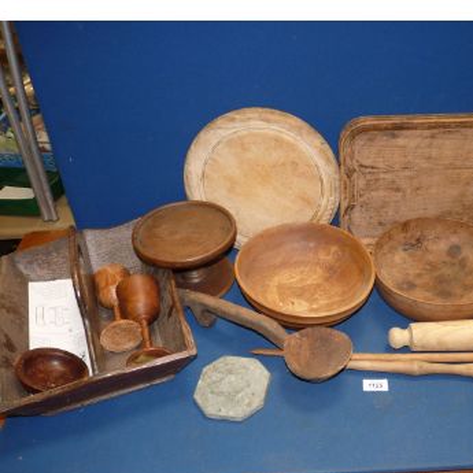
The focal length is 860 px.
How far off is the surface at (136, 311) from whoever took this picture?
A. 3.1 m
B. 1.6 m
B. 1.6 m
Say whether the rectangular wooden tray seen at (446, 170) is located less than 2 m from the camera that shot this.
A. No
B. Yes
B. Yes
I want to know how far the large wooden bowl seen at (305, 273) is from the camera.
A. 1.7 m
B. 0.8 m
A. 1.7 m
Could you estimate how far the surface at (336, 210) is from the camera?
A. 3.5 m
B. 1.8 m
B. 1.8 m
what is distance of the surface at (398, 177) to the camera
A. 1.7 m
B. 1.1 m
A. 1.7 m
